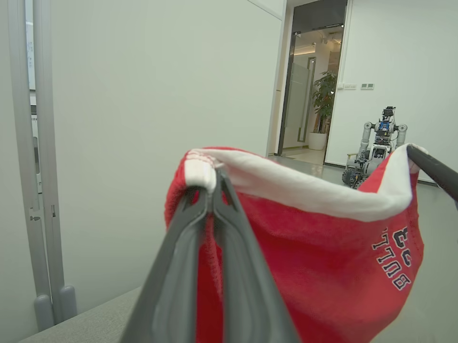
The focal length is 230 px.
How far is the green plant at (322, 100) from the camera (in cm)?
438.9
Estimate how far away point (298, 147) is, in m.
5.06
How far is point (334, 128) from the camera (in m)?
3.77
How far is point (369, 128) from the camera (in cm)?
265.9
